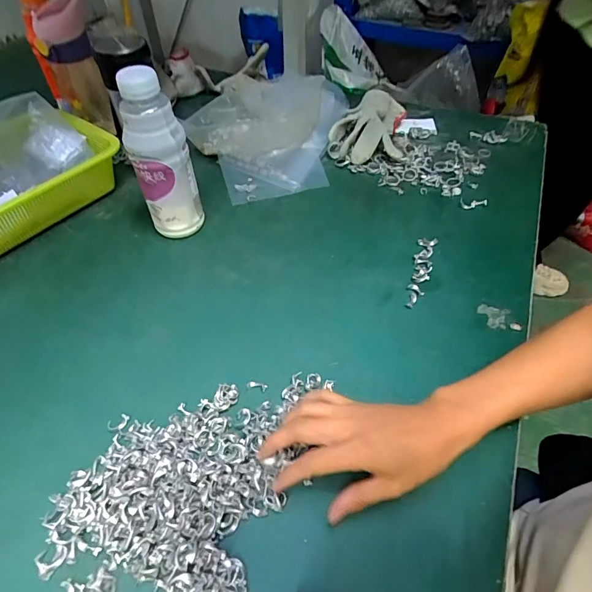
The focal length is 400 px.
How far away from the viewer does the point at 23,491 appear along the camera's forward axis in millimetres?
334

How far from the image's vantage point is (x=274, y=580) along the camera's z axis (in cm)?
29.2

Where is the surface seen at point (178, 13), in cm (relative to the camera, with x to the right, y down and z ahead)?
(-67.3, -161.3, 229.0)

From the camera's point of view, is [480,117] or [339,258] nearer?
[339,258]

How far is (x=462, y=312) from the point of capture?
1.458 ft

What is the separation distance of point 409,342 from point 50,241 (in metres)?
0.474

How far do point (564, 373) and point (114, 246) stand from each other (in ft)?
1.670

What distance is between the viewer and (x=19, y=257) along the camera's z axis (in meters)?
0.516

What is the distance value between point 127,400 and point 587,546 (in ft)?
1.208

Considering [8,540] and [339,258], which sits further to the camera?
[339,258]

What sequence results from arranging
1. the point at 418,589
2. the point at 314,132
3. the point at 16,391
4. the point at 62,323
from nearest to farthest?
the point at 418,589 < the point at 16,391 < the point at 62,323 < the point at 314,132

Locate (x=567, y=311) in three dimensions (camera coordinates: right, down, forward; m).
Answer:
(0.951, 0.055, 1.404)

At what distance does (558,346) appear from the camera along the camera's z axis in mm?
330

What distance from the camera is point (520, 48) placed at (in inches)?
44.35

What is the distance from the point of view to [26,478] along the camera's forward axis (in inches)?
13.39

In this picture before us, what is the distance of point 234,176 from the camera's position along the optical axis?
622 millimetres

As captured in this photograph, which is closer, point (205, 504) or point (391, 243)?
point (205, 504)

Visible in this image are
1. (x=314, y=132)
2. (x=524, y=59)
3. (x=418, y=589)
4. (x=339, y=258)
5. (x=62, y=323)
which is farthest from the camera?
(x=524, y=59)

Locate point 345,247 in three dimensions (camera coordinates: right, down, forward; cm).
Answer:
(6.4, -6.3, 52.0)

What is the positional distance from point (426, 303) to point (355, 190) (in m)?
0.225

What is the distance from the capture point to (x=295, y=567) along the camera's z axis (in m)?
0.297

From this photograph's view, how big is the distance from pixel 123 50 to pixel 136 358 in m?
0.374

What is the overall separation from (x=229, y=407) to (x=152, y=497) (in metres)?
0.095
